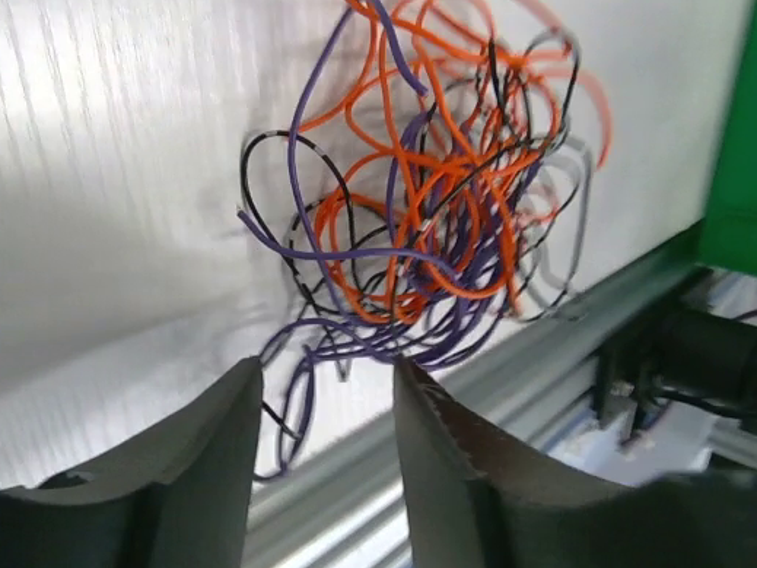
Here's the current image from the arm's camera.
The green tray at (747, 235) lies roughly 44 centimetres from the fingertips.
